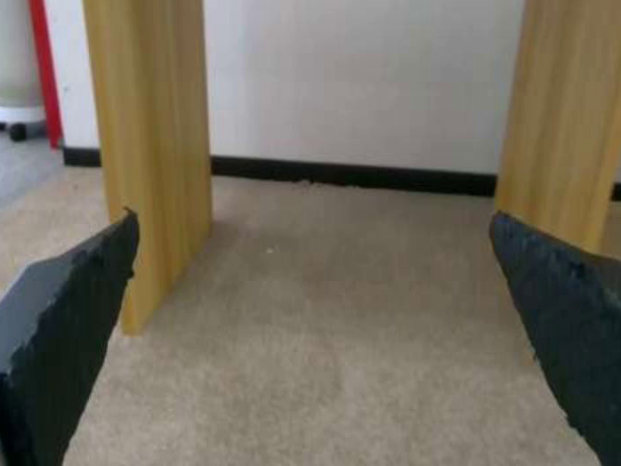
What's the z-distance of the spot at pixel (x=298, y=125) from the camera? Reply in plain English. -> Along the camera's viewing axis, the spot at pixel (x=298, y=125) is 55 inches out.
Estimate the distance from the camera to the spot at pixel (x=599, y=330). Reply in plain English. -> The camera is separated from the spot at pixel (x=599, y=330) by 3 inches.
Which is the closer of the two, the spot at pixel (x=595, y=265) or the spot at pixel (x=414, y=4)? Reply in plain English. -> Of the spot at pixel (x=595, y=265) and the spot at pixel (x=414, y=4), the camera is closer to the spot at pixel (x=595, y=265).
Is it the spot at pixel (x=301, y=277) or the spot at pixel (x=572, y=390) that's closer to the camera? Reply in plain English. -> Comparing how far the spot at pixel (x=301, y=277) and the spot at pixel (x=572, y=390) are from the camera, the nearer is the spot at pixel (x=572, y=390).
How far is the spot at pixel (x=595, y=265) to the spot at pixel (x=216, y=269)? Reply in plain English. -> The Euclidean distance from the spot at pixel (x=595, y=265) to the spot at pixel (x=216, y=269) measures 33 inches.
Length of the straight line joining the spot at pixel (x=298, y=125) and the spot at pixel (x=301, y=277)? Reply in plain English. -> Taking depth into account, the spot at pixel (x=298, y=125) and the spot at pixel (x=301, y=277) are 24 inches apart.
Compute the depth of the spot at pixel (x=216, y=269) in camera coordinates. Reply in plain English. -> From the look of it, the spot at pixel (x=216, y=269) is 35 inches from the camera.
